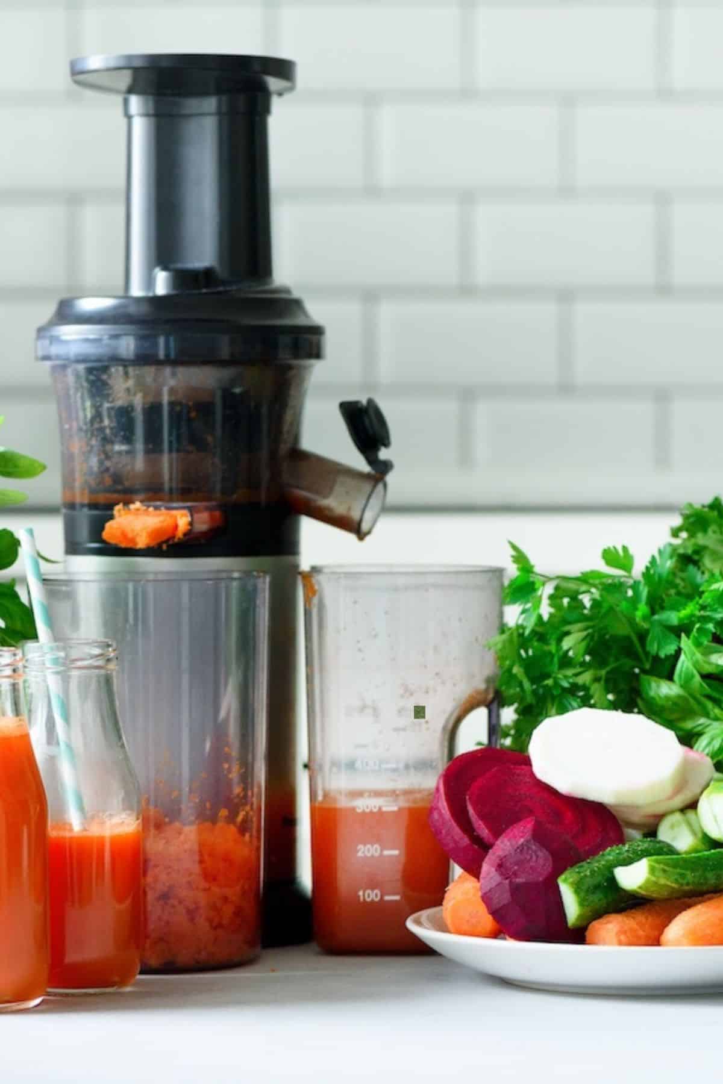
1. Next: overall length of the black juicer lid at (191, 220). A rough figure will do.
Looks like 158 mm.
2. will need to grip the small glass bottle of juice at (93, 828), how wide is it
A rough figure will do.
I'd put it at 39 mm.
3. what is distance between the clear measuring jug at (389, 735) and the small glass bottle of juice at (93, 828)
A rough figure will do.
approx 173 mm
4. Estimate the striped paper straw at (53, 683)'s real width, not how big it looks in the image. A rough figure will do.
It measures about 5 mm.
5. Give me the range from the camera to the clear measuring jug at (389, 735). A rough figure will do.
1237 mm.
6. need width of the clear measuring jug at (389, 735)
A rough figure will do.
Probably around 88 mm.
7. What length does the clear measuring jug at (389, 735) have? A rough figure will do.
Approximately 188 mm.
